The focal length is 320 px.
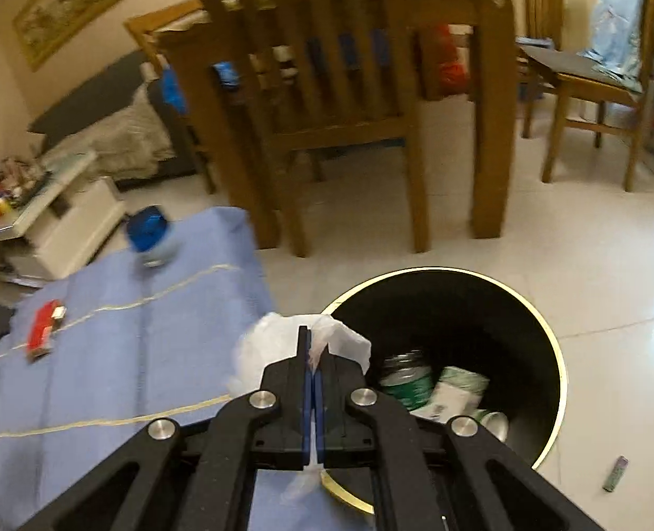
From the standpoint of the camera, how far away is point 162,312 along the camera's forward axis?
1.051 ft

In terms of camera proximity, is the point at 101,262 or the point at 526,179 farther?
the point at 526,179

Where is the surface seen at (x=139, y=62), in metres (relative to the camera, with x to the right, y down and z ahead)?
(-1.302, -1.424, 1.658)

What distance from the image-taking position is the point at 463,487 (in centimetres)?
5.3

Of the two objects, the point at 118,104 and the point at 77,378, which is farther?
the point at 118,104

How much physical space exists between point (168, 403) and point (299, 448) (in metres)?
0.23

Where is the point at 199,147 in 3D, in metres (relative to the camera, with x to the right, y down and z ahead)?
(-0.543, -0.507, 1.248)

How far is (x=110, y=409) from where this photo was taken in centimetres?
23.9

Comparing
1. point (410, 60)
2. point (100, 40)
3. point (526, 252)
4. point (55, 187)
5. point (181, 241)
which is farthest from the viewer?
point (100, 40)

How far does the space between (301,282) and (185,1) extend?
135.0 cm

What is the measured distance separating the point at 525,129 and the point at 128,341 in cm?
164.2

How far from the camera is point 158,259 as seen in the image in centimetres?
36.7

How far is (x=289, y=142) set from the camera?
28.36 inches

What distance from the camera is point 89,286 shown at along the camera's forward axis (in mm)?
376

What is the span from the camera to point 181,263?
14.60 inches

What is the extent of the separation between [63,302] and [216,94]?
59.0 centimetres

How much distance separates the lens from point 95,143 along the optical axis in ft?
4.82
